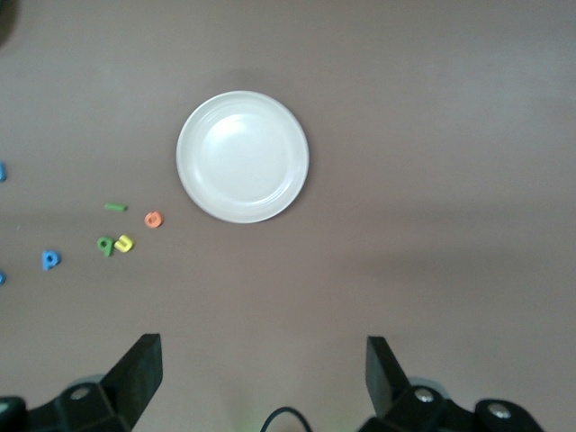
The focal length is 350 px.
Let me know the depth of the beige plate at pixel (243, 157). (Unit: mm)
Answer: 548 mm
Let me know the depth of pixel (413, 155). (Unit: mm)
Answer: 544 mm
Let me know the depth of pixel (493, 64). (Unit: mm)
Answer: 512 mm
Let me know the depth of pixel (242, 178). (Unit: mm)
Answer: 556 mm
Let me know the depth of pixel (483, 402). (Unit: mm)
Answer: 98 mm
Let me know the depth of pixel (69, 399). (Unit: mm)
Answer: 102 mm
